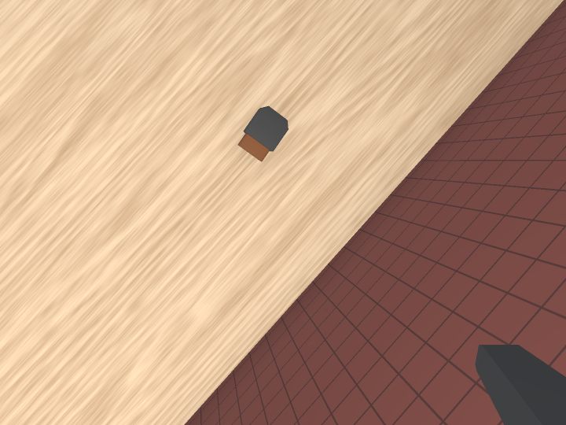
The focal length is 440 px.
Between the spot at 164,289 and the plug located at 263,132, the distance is 0.155m.
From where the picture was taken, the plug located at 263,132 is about 0.361m away.
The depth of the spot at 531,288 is 0.198m.
